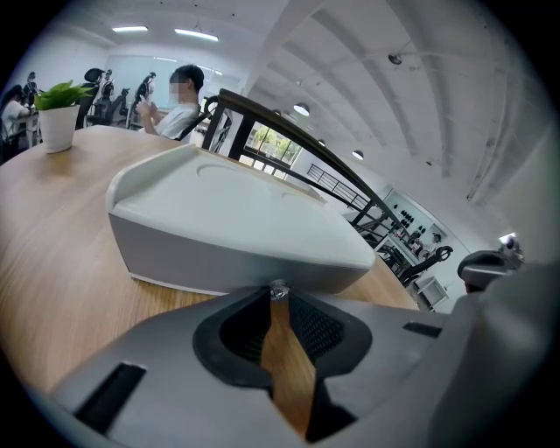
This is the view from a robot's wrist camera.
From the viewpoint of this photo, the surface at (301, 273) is 11.7 centimeters away.
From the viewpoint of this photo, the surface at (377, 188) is 562.8 centimeters away.
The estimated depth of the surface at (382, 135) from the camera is 367.9 centimeters.
